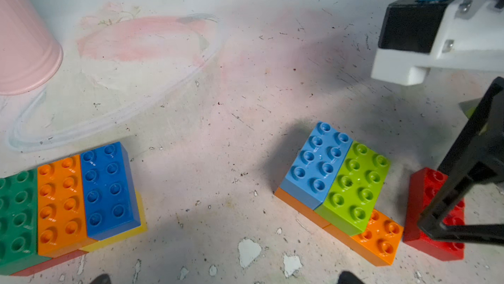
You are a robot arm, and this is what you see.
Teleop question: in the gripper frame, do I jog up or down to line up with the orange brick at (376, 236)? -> down
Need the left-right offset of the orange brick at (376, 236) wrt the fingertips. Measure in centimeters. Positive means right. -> 11.7
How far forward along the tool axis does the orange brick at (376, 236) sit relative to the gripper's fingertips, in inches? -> 2.7
